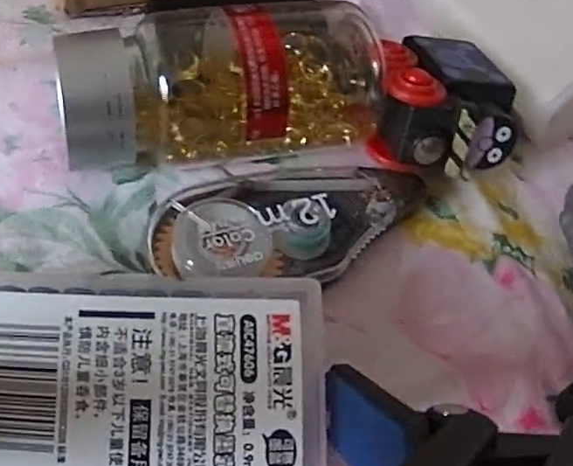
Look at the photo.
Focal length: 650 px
Input: What's the depth to the spot at pixel (x=404, y=62) (inches)?
Output: 8
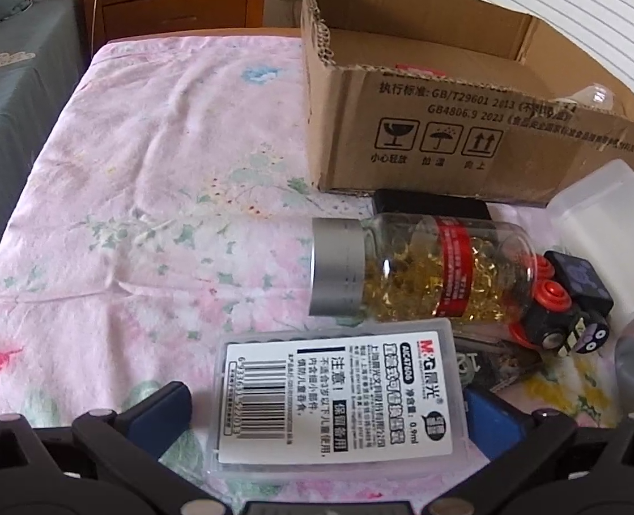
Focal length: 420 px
Input: What's the depth to the spot at pixel (x=160, y=42) (inches)?
Output: 14
